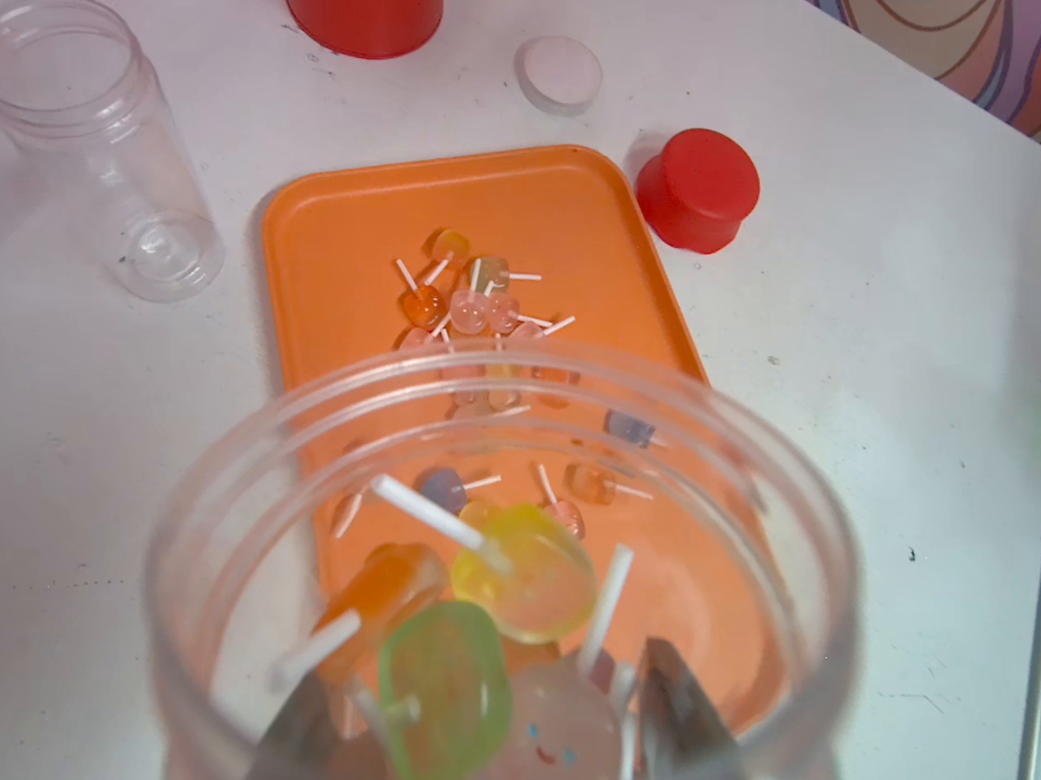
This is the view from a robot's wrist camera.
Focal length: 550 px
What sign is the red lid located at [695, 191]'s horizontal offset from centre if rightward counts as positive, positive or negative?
positive
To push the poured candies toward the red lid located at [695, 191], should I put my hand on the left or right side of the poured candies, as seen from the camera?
left
